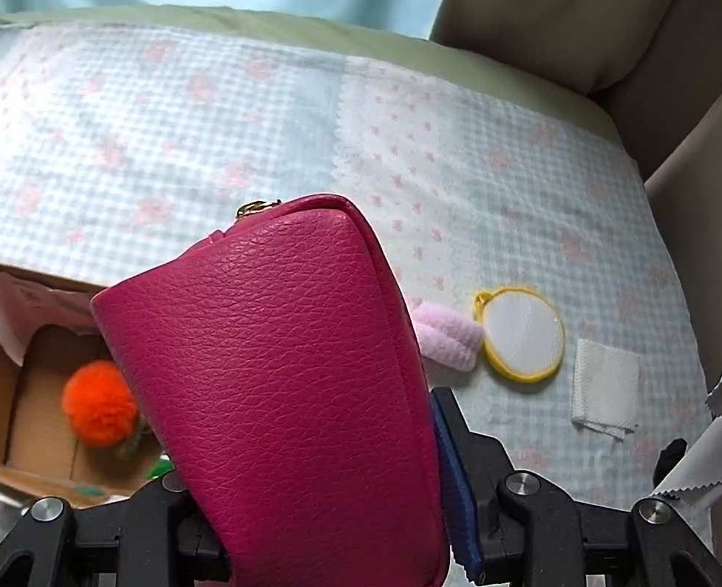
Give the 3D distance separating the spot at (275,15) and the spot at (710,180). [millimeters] about 831 mm
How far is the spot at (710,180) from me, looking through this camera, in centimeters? about 65.0 cm
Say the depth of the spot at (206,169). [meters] about 0.485 m
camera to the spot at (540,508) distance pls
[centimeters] about 7.3 cm
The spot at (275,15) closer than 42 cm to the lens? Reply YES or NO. NO
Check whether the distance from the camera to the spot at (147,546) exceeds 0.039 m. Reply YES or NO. YES
